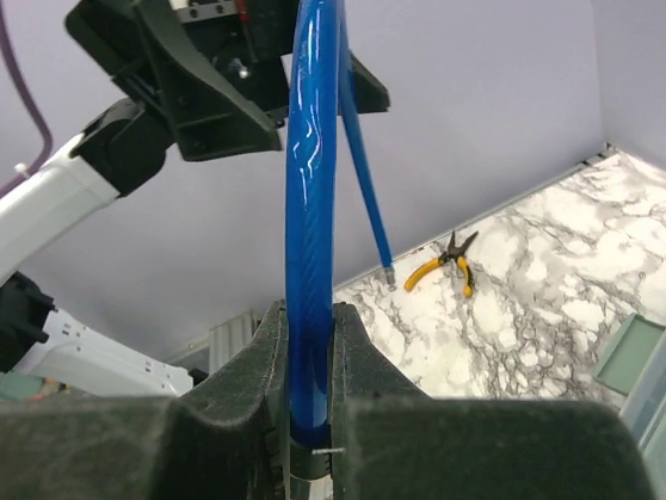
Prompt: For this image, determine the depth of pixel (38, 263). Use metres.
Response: 0.773 metres

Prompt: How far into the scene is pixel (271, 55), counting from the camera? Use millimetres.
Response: 347 millimetres

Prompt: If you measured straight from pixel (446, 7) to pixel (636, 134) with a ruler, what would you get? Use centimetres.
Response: 38.9 centimetres

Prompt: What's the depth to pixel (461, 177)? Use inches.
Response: 33.1 inches

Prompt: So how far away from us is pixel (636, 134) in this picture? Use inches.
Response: 30.3 inches

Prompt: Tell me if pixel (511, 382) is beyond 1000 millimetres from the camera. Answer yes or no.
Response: no

